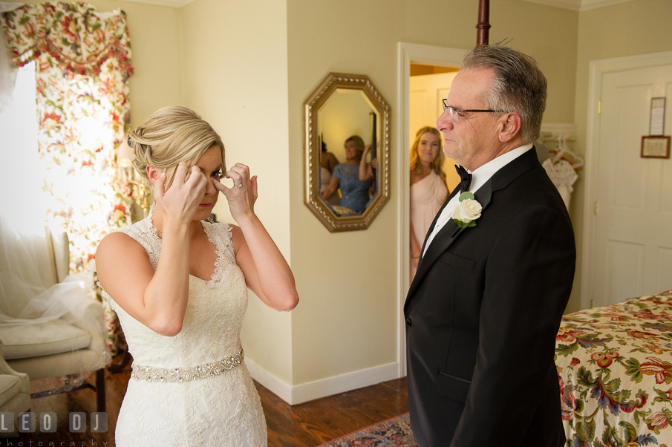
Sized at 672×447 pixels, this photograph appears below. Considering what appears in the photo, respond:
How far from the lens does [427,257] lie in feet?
4.70

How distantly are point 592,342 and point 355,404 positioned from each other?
1.66 meters

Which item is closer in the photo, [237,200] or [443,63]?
[237,200]

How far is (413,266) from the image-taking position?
408 centimetres

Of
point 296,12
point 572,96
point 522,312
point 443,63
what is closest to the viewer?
point 522,312

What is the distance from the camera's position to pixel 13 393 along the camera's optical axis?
2674mm

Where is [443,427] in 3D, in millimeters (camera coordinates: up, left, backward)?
(-524, -277, -1427)

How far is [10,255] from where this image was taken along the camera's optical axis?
133 inches

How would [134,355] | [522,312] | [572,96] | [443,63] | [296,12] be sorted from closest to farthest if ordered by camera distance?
[522,312]
[134,355]
[296,12]
[443,63]
[572,96]

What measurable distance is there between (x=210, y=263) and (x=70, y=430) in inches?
88.5

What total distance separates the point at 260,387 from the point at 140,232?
8.45ft

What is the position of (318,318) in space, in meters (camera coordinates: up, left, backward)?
(-0.60, 0.11, -3.52)

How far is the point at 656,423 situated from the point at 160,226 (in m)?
1.77

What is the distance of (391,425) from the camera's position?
316cm

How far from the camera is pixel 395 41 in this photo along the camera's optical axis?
3637 mm

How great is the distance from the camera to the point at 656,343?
217 cm

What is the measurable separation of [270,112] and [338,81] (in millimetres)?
468

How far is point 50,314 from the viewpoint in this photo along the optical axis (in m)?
3.33

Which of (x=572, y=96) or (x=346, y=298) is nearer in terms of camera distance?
(x=346, y=298)

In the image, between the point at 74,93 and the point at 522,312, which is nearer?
the point at 522,312

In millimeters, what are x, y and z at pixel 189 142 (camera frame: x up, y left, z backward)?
(203, 368, -1405)

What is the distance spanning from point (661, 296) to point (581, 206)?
6.34ft

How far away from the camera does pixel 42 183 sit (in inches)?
161
